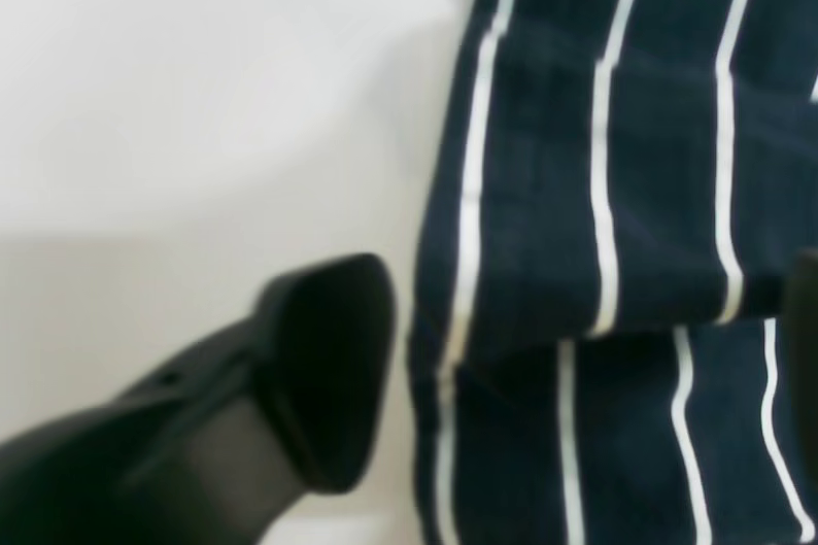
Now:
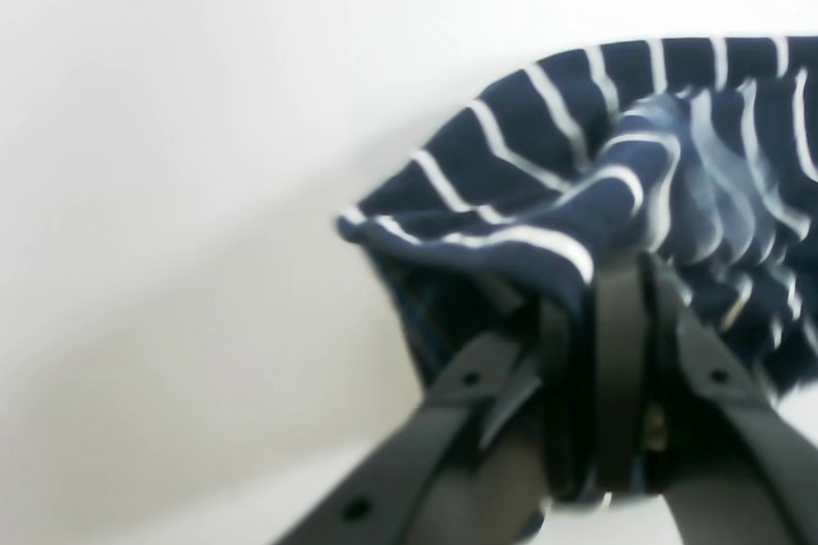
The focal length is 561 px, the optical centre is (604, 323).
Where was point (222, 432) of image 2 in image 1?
[67, 371]
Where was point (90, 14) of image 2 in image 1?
out of view
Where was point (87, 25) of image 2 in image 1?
out of view
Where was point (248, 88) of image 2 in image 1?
out of view
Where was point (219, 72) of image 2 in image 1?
out of view
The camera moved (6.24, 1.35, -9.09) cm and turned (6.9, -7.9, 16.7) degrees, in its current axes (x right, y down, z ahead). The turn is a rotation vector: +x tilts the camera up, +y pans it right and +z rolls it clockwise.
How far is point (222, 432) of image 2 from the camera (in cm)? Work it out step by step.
Match in image 1: (67, 371)
Lens distortion: too large to triangulate
Depth by eye ≈ 22.5 cm
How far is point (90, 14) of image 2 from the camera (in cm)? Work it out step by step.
Match in image 1: out of view, so can't triangulate
Depth by eye ≈ 22.7 cm
